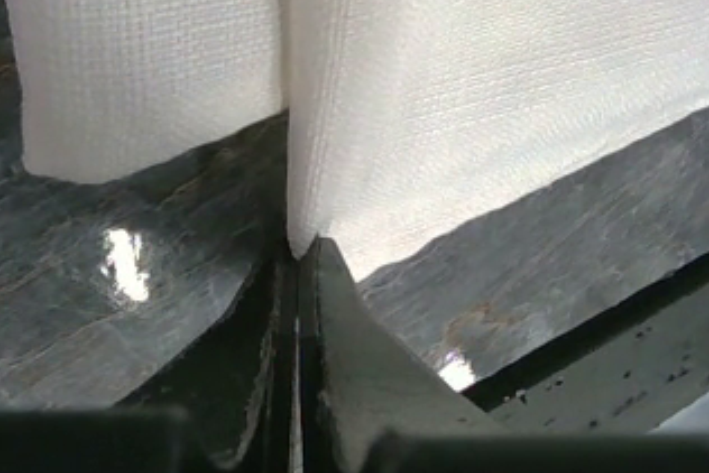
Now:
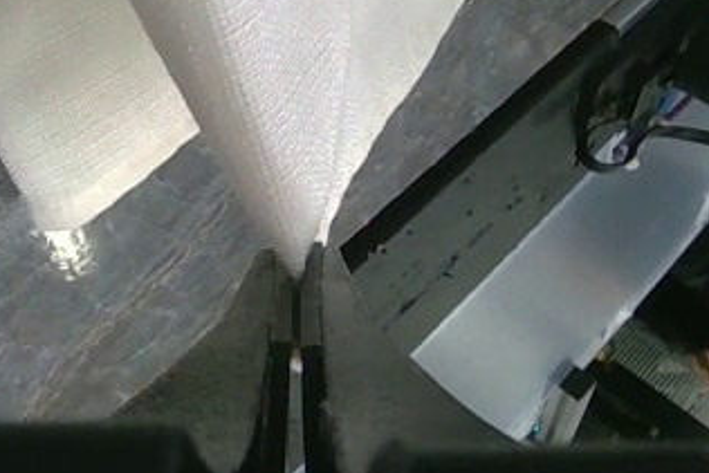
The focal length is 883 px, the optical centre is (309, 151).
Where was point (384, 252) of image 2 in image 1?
[523, 400]
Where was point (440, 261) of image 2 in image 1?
[577, 425]
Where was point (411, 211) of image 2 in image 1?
[569, 358]
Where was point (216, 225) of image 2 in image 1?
hidden
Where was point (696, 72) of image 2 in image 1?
out of view
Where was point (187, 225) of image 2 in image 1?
hidden
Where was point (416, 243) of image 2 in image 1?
[560, 397]
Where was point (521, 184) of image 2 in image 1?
[693, 355]
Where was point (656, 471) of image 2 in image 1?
on the gripper
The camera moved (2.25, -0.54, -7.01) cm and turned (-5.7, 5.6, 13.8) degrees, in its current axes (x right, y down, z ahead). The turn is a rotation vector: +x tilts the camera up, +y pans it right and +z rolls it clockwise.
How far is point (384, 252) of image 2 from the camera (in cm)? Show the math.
In image 1: (523, 400)
Lens distortion: small
Without the rotation = (523, 400) rotated by (5.7, -5.6, -13.8) degrees = (471, 259)
Shift in x = 471 - 384 = 87 px
Pixels from centre = 471 - 309 = 162 px
Depth = (focal length * move right - pixels from centre * move ahead) / shift = (883 * 2.25 - 162 * (-7.01)) / 87 = (1986.75 - (-1135.62)) / 87 = 3122.37 / 87 = 35.9 cm
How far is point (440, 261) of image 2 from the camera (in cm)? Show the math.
In image 1: (577, 425)
Lens distortion: small
Without the rotation = (577, 425) rotated by (5.7, -5.6, -13.8) degrees = (525, 268)
Shift in x = 525 - 440 = 85 px
Pixels from centre = 525 - 309 = 216 px
Depth = (focal length * move right - pixels from centre * move ahead) / shift = (883 * 2.25 - 216 * (-7.01)) / 85 = (1986.75 - (-1514.16)) / 85 = 3500.91 / 85 = 41.2 cm
